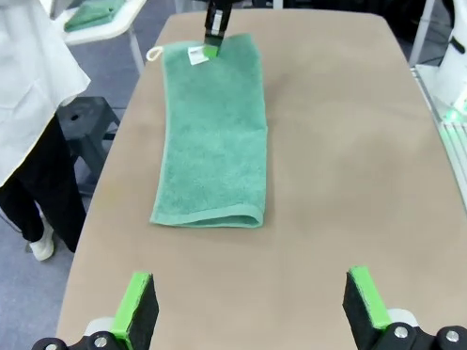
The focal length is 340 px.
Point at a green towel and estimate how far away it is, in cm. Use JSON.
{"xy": [211, 181], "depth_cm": 52.2}
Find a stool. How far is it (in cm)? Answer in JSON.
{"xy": [86, 118], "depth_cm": 134.0}
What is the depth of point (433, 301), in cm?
39.3
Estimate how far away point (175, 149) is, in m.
0.562
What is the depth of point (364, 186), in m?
0.506
